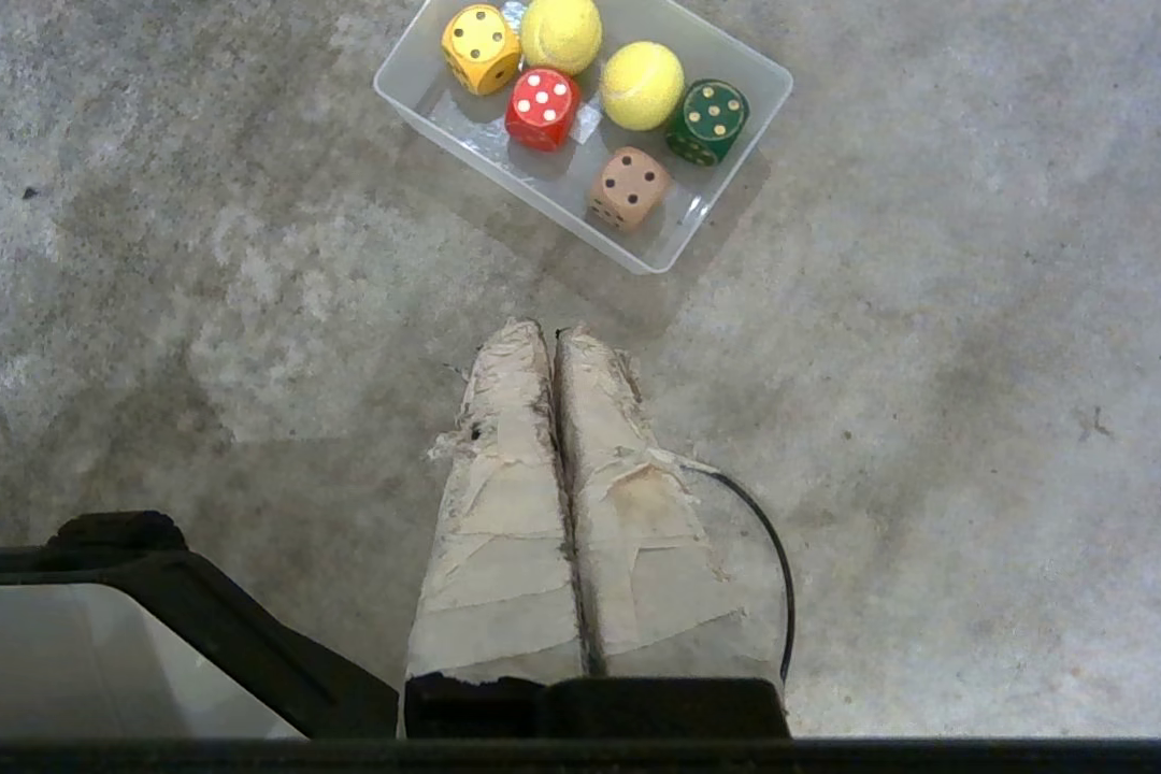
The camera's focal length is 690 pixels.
From the image, the width of the pinkish-brown die near (628, 189) is estimated at six centimetres.
Along the camera's viewing axis, the pinkish-brown die near (628, 189) is fifty-two centimetres out.
To fit around the red die near (542, 109), the fingers should spread five centimetres.
